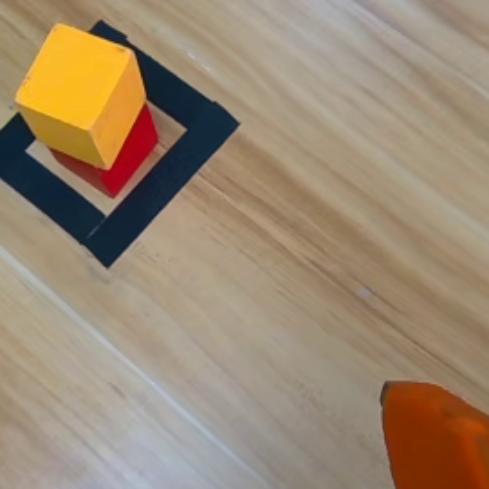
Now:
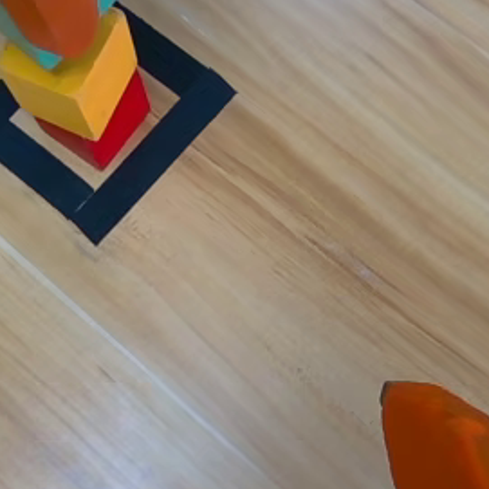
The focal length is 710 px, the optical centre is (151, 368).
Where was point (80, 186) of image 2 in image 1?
[92, 213]
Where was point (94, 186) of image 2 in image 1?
[106, 213]
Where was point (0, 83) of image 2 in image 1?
[18, 117]
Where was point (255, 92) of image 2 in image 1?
[257, 124]
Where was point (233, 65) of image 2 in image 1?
[237, 99]
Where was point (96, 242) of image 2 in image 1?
[107, 265]
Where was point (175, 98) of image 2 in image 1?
[182, 130]
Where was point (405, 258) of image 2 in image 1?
[401, 278]
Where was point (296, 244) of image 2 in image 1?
[298, 266]
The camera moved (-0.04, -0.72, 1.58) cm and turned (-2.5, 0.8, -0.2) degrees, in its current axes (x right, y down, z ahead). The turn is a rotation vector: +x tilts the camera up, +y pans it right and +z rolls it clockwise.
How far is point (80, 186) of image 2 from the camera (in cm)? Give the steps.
Match in image 1: (92, 213)
Lens distortion: small
With the camera's turn undone = (92, 213) rotated by (2.5, -0.8, 0.2) degrees = (82, 180)
Shift in y = 180 − 186 = -6 px, too small to triangulate
Depth ≈ 35.1 cm
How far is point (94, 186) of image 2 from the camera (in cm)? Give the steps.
Match in image 1: (106, 213)
Lens distortion: small
With the camera's turn undone = (106, 213) rotated by (2.5, -0.8, 0.2) degrees = (96, 180)
Shift in y = 180 − 186 = -6 px, too small to triangulate
Depth ≈ 35.0 cm
